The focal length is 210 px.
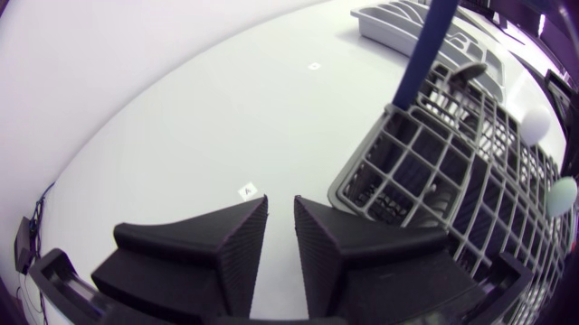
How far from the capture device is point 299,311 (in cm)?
13.9

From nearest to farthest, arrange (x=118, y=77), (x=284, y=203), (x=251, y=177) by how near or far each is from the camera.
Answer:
(x=284, y=203), (x=251, y=177), (x=118, y=77)

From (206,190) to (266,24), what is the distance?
44.5 centimetres

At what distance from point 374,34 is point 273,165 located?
338 mm

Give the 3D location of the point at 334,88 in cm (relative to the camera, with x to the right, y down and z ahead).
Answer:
(7.8, -8.8, 28.7)

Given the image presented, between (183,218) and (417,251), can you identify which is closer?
(417,251)

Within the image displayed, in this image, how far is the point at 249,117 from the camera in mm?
277

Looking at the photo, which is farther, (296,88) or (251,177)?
(296,88)

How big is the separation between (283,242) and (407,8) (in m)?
0.60

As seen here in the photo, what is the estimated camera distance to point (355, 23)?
418mm

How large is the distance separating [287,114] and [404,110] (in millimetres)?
179

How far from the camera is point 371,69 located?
302mm

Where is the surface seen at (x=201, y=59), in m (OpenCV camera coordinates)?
(-0.181, -0.200, 0.410)

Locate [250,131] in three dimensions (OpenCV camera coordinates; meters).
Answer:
(-0.040, -0.021, 0.263)

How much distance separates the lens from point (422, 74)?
3.55 inches

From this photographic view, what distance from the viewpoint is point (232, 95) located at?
12.30 inches

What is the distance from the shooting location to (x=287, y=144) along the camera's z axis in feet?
0.79

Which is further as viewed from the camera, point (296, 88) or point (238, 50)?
point (238, 50)

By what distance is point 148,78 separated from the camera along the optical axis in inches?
15.30

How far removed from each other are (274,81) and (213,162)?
0.16 metres

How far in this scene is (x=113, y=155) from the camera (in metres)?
0.29

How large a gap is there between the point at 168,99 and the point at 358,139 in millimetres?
336

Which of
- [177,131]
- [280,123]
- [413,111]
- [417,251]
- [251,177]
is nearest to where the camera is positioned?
[417,251]
